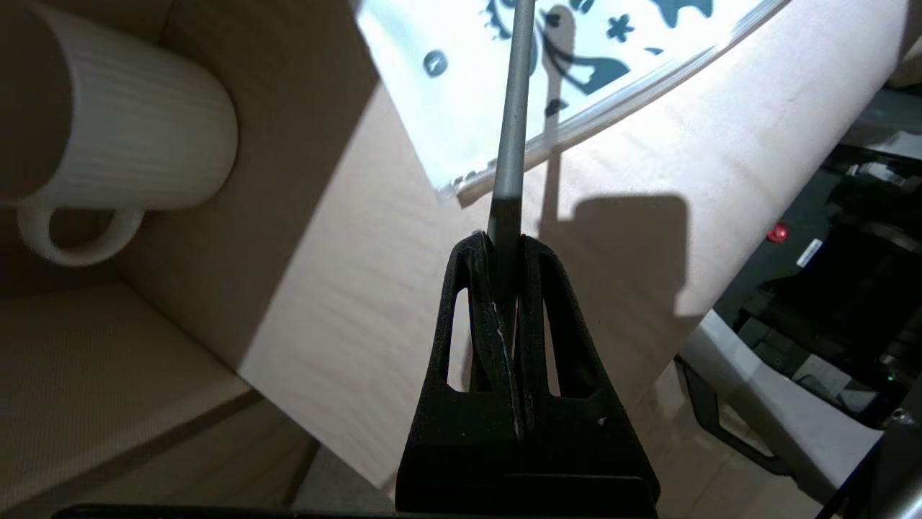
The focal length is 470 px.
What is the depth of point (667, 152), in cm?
21.4
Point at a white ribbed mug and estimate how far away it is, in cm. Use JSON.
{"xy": [122, 136], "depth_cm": 20.9}
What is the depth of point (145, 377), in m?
0.258
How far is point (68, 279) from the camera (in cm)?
28.3
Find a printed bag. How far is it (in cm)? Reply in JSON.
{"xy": [462, 93], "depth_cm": 23.7}
